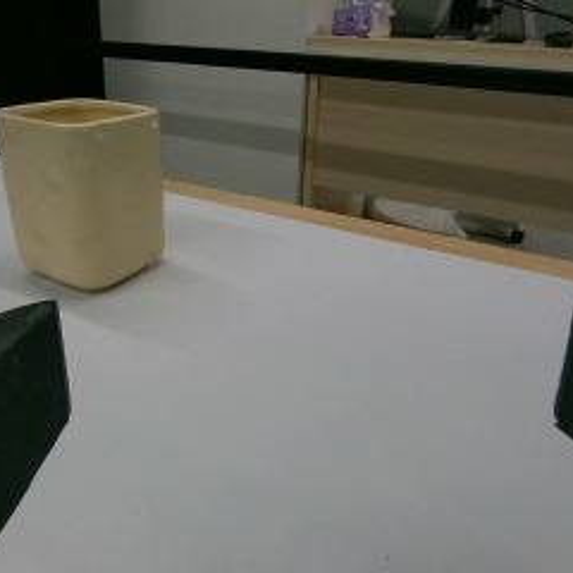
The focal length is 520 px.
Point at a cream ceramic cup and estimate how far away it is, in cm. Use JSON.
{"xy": [77, 144], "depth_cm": 29.0}
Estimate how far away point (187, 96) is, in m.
1.66
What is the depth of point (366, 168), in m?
1.51
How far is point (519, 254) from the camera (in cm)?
47.7
